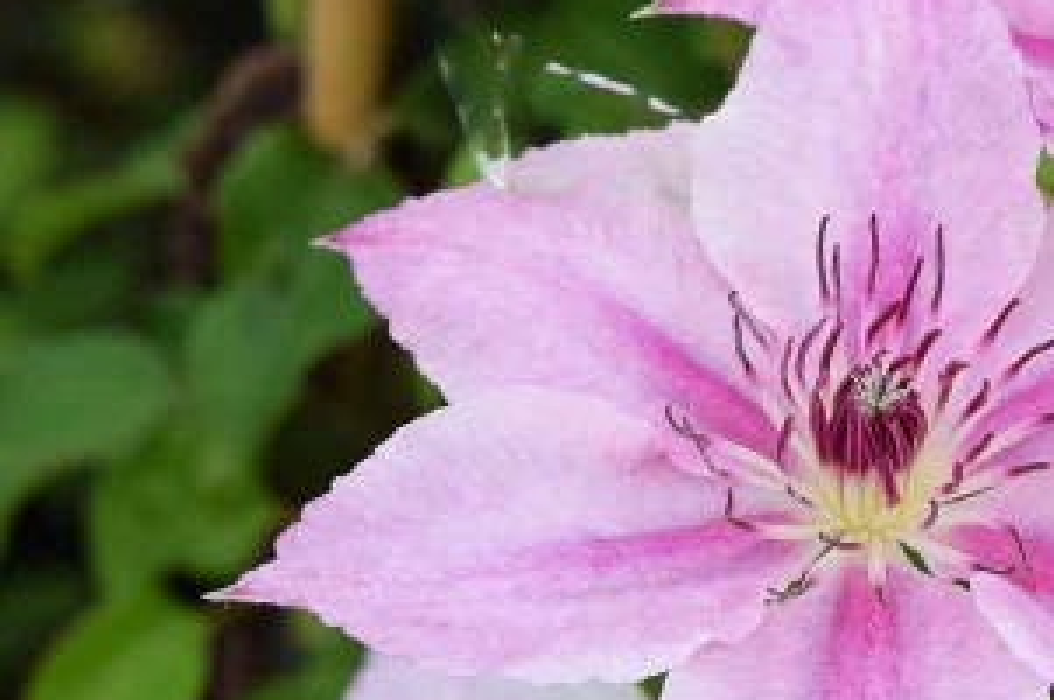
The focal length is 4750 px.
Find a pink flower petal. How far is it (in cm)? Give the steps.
Position in the image: (523, 544)
Edges: (278, 544), (796, 551)
Apparent span = √((796 - 278)² + (551 - 544)²) = 518 px
Real span ≈ 4.8 cm
Distance = focal length · real span / apparent span = 4750 · 4.8 / 518 = 44.0 cm
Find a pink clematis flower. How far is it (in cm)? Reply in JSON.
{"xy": [866, 449], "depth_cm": 45.2}
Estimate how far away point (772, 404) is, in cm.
45.7
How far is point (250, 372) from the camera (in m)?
0.64
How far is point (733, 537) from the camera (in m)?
0.45
